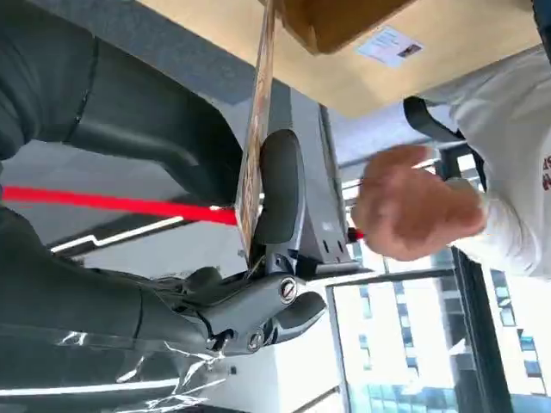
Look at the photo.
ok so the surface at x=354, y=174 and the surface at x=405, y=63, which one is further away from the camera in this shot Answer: The surface at x=354, y=174.
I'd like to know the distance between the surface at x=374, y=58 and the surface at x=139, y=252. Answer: Around 4.30 metres.
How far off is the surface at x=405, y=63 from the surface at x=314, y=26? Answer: Around 0.36 metres.
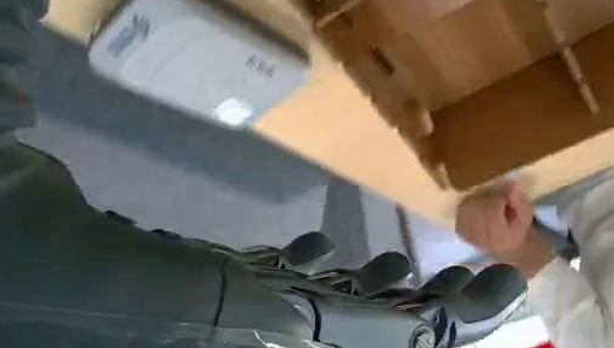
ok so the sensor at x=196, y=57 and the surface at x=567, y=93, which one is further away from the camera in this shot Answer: The sensor at x=196, y=57.
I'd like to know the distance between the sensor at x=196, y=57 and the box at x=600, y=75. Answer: Around 0.24 metres.
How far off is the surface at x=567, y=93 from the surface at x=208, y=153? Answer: Around 1.70 metres.
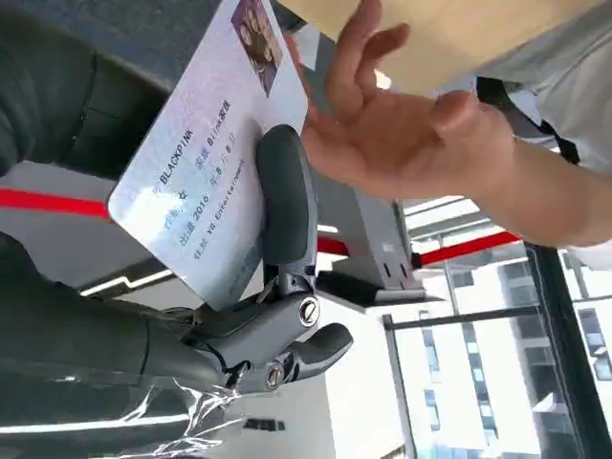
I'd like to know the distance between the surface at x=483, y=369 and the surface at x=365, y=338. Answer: Around 0.99 metres.
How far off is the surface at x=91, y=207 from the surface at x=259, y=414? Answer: Around 3.17 metres.
